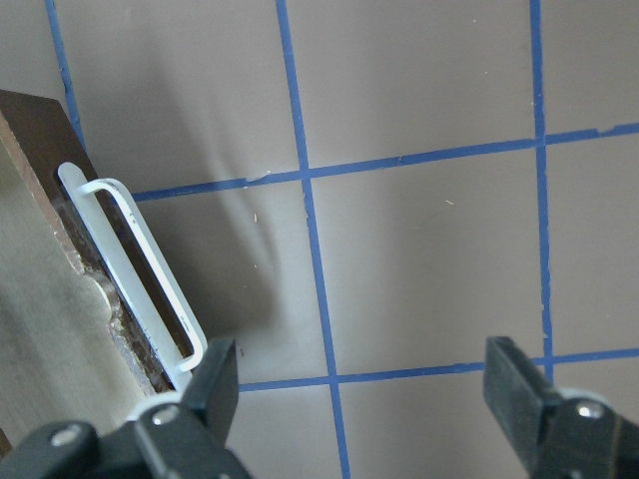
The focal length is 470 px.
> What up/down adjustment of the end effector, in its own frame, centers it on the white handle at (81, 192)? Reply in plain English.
For the arm to point straight at the white handle at (81, 192), its up/down shift in the gripper's own frame is 3.2 cm up.
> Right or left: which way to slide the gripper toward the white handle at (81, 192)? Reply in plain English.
To line up with the white handle at (81, 192), the gripper must shift left.
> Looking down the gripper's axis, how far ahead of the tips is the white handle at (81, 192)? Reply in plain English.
Ignoring sideways offset, the white handle at (81, 192) is ahead of the fingertips along the tool axis by 19.7 cm.
